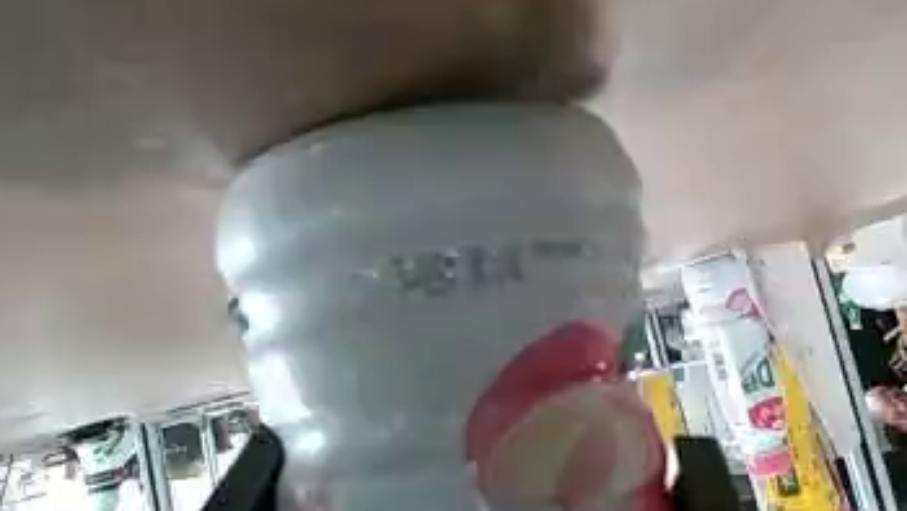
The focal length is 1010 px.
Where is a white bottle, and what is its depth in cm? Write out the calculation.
Position in the image: (426, 263)
Opposite edges: (289, 452), (648, 417)
Span in the image = sqrt((648 - 289)**2 + (452 - 417)**2) = 361 px
Real span ~ 4.3 cm
Depth = focal length * real span / span in the image = 1010 * 4.3 / 361 = 12.0 cm
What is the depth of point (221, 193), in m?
0.15
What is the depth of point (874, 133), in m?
0.29
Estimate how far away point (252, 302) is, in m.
0.12
